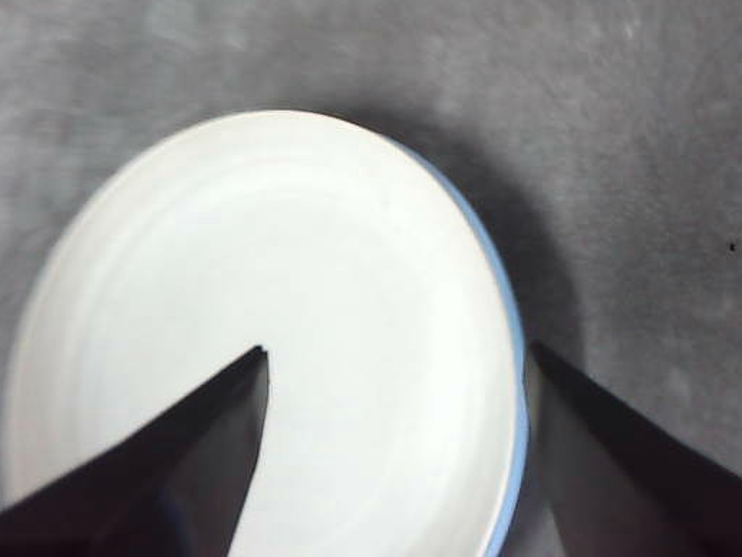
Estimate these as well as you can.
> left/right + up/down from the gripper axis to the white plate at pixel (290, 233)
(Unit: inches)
left: 1.6; down: 1.2
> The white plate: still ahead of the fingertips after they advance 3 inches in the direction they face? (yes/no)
Yes.
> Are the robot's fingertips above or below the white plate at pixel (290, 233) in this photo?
Below.
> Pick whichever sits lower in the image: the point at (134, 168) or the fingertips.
The fingertips.
